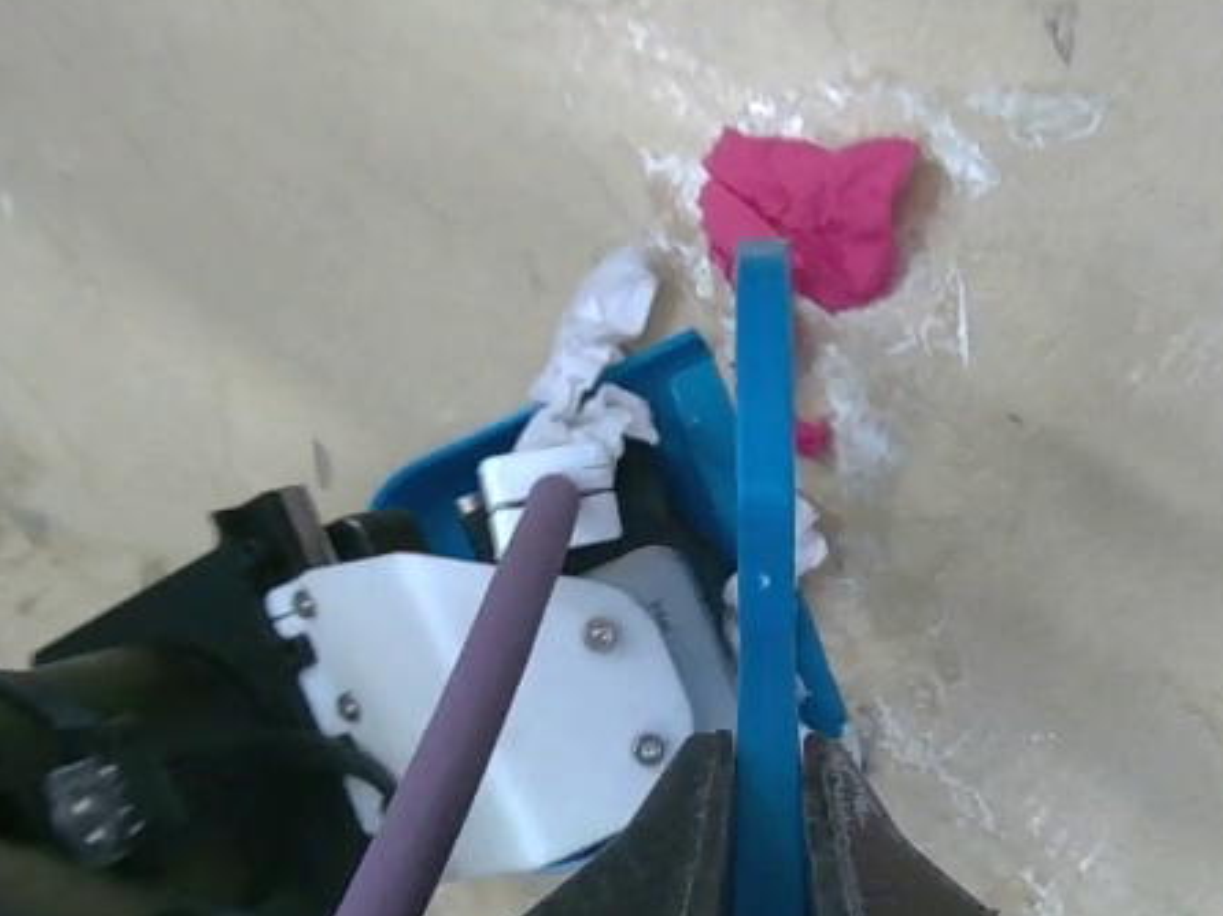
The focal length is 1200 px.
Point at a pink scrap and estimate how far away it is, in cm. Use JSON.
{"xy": [804, 193], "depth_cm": 28.4}
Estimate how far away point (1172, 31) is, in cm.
26.7
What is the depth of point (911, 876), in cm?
9.9
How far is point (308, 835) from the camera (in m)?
0.220
